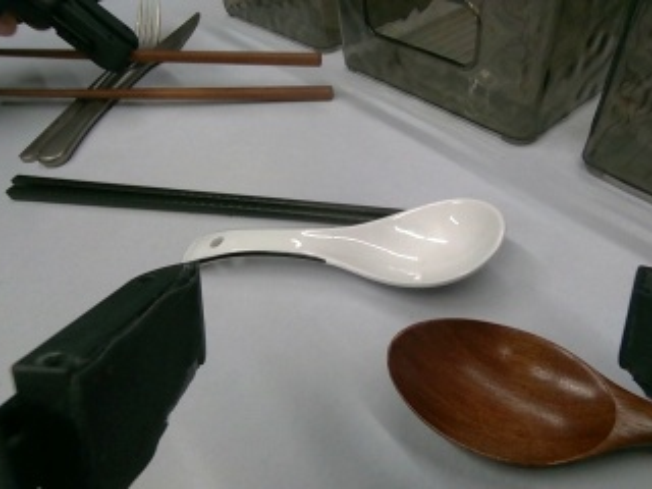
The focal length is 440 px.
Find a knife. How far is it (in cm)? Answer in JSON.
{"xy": [53, 147], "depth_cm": 26.6}
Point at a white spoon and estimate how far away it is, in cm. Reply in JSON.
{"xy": [422, 247], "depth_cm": 17.0}
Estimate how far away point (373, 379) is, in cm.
14.6
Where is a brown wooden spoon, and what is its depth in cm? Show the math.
Pixel: (500, 390)
Edges: (519, 463), (554, 344)
Apparent size = √((554 - 519)² + (463 - 344)²) = 124 px
Physical size ≈ 3.6 cm
Distance = focal length × physical size / apparent size = 440 × 3.6 / 124 = 12.8 cm
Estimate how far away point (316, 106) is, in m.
0.272
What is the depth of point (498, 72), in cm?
21.0
